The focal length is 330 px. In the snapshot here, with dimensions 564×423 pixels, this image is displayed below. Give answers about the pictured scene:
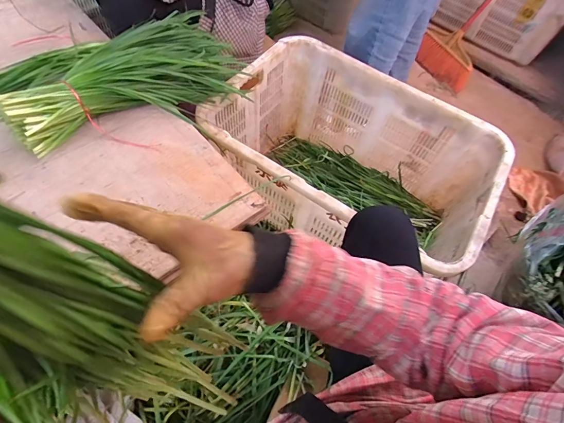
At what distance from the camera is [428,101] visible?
840 mm

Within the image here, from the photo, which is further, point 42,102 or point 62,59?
point 62,59

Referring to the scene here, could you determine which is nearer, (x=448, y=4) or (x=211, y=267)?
(x=211, y=267)

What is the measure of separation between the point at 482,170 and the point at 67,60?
3.317ft

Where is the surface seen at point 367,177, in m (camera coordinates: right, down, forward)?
(0.270, -0.109, 1.042)

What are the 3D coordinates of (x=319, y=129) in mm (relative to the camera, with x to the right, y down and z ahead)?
(129, -279, 1121)

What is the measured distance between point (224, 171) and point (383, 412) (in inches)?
17.74

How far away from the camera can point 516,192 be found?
114.2 centimetres

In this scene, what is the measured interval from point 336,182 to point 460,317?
0.739m

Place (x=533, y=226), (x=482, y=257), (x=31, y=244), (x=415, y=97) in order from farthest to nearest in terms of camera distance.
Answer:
(x=482, y=257)
(x=415, y=97)
(x=533, y=226)
(x=31, y=244)

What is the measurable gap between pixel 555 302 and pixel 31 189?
91.5 centimetres

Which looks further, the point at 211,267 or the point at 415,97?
the point at 415,97

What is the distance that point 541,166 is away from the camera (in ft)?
4.193

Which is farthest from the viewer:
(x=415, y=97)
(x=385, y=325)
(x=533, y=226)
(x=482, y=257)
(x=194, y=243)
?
(x=482, y=257)

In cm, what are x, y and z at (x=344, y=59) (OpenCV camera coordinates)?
(17.2, -41.9, 90.8)

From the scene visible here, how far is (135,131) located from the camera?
654mm

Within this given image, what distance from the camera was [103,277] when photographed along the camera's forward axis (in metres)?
0.231

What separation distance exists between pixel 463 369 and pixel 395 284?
9.0 cm

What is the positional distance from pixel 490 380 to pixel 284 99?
97.2cm

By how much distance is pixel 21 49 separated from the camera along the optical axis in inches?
29.25

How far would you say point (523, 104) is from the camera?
1.490 metres

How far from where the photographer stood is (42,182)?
57.0 centimetres

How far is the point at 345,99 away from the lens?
99.1 cm
